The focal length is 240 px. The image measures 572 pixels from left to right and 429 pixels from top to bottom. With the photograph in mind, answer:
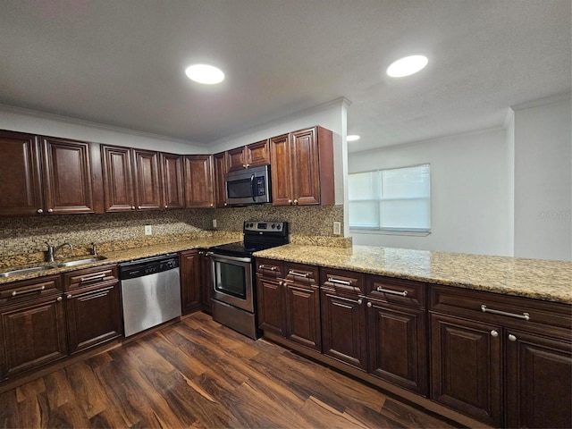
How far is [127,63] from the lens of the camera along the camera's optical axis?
5.42 feet

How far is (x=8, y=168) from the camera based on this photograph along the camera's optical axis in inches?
83.0

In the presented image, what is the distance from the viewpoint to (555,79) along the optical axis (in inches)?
81.4

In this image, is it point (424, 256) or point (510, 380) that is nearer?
point (510, 380)

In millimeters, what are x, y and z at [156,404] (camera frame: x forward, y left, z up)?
(1691, 923, -1358)

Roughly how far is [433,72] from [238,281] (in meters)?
2.65

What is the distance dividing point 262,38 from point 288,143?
3.68 ft

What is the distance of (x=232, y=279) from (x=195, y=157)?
6.03 ft

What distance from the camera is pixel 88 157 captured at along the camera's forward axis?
8.36ft

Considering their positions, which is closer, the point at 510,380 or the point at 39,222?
the point at 510,380

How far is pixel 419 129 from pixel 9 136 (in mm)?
4729

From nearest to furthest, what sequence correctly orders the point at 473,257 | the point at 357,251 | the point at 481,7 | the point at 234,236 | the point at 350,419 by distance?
the point at 481,7, the point at 350,419, the point at 473,257, the point at 357,251, the point at 234,236

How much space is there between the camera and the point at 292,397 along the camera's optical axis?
5.67 feet

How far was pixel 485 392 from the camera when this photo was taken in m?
1.35

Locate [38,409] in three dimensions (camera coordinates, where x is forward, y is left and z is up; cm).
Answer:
(168, 175, -138)

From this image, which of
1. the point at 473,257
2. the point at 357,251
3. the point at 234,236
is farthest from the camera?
the point at 234,236

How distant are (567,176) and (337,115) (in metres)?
2.36

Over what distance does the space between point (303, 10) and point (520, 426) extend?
251 centimetres

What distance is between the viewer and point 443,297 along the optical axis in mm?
1445

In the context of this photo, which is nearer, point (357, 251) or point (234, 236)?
point (357, 251)

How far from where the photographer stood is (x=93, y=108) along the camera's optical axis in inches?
93.3

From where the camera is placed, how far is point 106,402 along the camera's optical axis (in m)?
1.71

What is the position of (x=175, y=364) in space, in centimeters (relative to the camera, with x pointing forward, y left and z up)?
(212, 99, -134)
